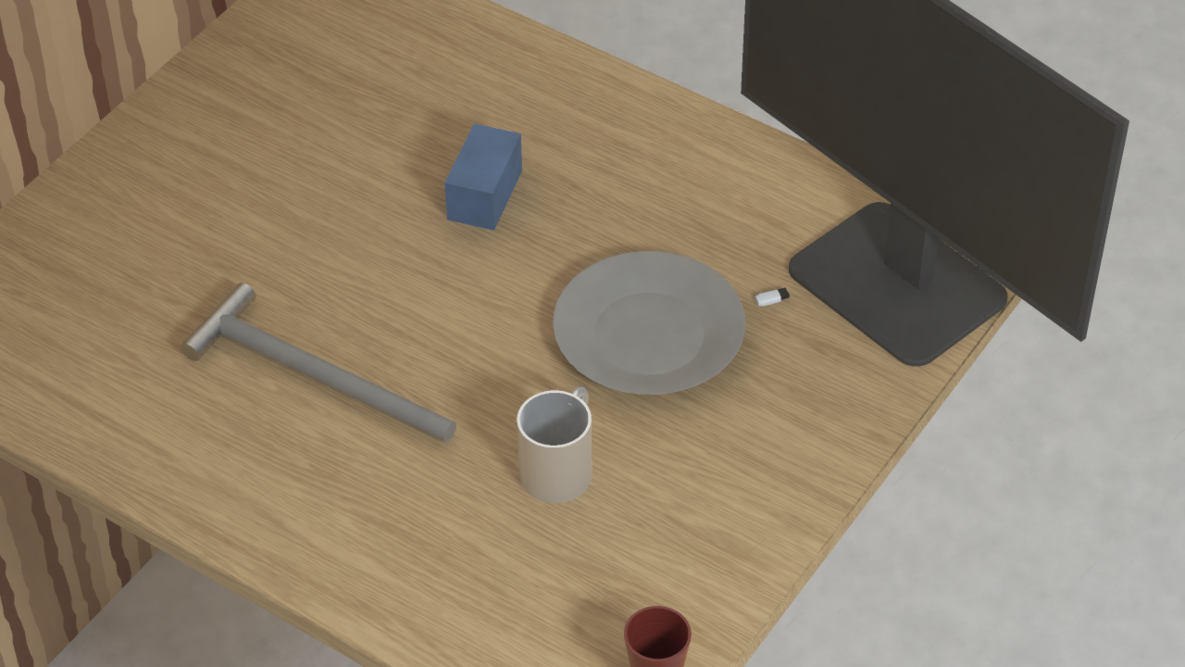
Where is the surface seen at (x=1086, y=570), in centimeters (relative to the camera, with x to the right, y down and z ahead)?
(71.8, 34.4, 384.4)

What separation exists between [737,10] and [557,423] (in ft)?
6.23

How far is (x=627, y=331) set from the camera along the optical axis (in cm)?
304.6

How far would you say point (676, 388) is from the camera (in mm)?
2962

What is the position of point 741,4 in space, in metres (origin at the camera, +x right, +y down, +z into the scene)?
(0.262, -0.581, 4.669)

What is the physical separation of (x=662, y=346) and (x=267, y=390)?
45.3 centimetres

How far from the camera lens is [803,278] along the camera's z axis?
309.0cm

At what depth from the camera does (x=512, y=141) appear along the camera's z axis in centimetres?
317.0

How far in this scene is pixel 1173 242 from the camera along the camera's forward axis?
4.28m

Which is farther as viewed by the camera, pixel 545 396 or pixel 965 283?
pixel 965 283

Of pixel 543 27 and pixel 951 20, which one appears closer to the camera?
pixel 951 20

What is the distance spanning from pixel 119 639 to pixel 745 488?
4.087ft

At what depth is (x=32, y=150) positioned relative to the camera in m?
3.19

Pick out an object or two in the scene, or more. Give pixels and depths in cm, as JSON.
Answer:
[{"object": "block", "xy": [483, 176], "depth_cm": 313.1}, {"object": "mug", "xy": [555, 445], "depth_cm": 293.2}]

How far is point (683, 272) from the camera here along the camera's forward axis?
3.09 m

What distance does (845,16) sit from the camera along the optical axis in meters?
2.89

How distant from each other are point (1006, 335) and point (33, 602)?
1551 millimetres

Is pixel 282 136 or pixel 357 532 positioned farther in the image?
pixel 282 136
